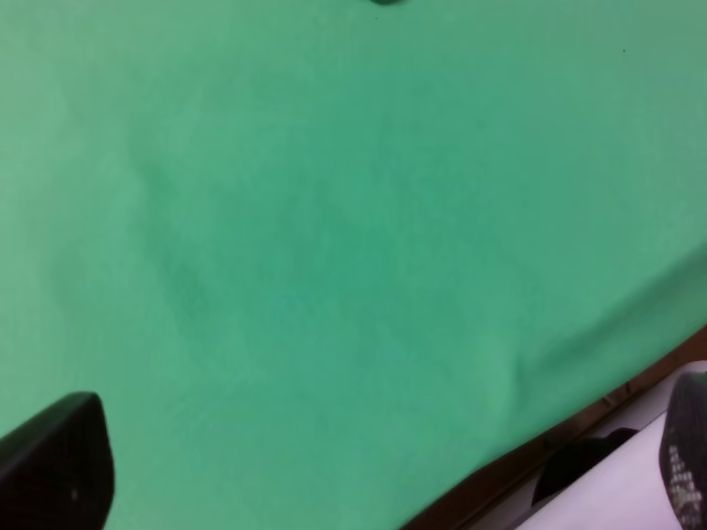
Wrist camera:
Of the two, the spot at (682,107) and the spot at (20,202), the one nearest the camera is the spot at (20,202).
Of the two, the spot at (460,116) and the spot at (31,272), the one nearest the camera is the spot at (31,272).
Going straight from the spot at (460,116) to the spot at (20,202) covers 25.5 centimetres.
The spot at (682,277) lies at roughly 38.0 centimetres from the camera.
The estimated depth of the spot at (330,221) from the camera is 37.6 centimetres.
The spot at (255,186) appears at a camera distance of 38.1 centimetres.
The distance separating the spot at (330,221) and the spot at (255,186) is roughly 4.8 centimetres.
